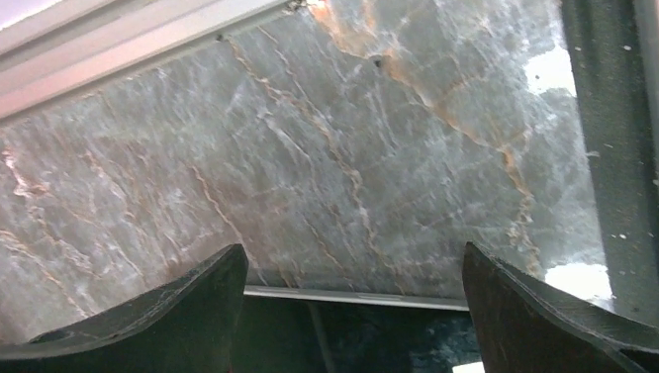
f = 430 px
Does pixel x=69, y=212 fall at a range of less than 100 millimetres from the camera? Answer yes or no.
no
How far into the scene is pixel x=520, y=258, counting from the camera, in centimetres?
14.3 centimetres, roughly.
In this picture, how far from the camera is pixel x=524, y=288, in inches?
Close to 3.8 inches.
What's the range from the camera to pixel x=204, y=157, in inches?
I'd say 6.8 inches.
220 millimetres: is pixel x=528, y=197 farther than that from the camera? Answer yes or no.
no
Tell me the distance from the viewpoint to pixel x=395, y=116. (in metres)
Approximately 0.146 metres.
